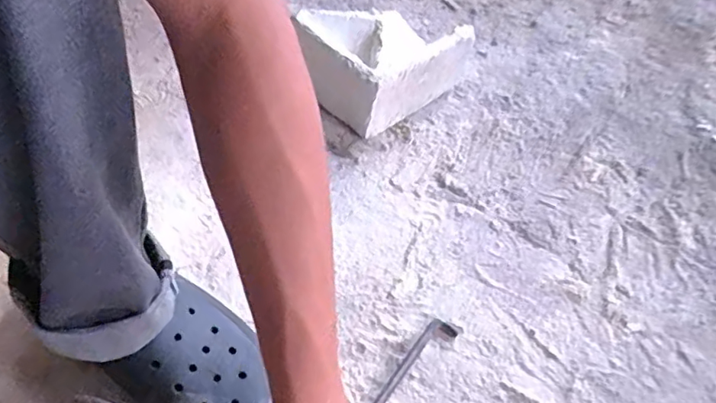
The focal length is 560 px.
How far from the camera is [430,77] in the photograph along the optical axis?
748 millimetres

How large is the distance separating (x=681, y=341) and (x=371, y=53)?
0.478 metres

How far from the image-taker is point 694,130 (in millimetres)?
855

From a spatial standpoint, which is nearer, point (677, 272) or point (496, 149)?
point (677, 272)

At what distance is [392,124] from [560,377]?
363mm

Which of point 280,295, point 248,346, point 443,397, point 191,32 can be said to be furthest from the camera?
point 443,397

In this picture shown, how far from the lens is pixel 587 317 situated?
0.649 metres

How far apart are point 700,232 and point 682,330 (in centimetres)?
16.4

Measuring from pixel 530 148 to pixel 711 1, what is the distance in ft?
1.939

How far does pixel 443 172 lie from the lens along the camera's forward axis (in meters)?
0.736

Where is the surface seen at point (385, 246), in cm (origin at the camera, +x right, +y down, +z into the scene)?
(3.0, 5.2, 65.0)

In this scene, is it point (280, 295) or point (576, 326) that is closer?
point (280, 295)

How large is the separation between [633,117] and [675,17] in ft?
0.997

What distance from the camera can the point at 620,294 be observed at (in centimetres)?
67.5

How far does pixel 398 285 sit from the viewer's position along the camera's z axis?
625mm

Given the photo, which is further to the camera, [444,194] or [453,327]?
[444,194]

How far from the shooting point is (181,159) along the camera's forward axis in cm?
66.6

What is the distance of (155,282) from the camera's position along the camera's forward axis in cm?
40.1

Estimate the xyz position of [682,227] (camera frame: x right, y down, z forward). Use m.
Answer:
(0.409, 0.032, 0.761)

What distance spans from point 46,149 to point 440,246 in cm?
49.6

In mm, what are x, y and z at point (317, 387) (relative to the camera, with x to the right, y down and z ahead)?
(-22, 101, 305)

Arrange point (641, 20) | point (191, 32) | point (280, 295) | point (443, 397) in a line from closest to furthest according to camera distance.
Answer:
1. point (191, 32)
2. point (280, 295)
3. point (443, 397)
4. point (641, 20)

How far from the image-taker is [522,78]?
0.872 m
